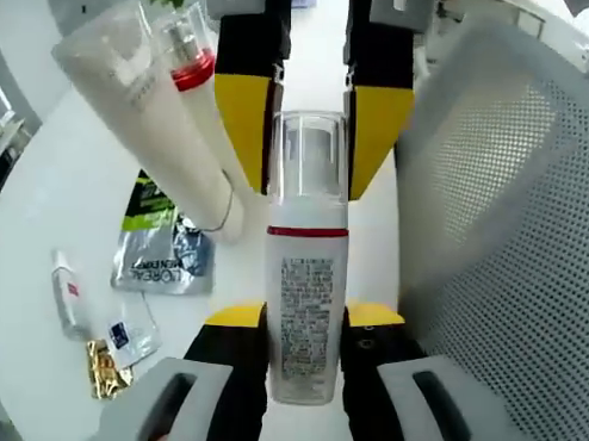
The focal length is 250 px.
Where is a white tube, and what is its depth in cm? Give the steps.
Position in the image: (308, 234)
Opposite edges: (266, 258), (346, 258)
Size in pixels = 346 - 266 = 80 px
True size ≈ 2.7 cm
Depth = focal length · true size / size in pixels = 250 · 2.7 / 80 = 8.4 cm
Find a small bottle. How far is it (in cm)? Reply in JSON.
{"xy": [185, 49], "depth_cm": 12.1}
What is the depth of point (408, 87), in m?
0.072
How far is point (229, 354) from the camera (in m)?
0.065
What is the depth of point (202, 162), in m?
0.144
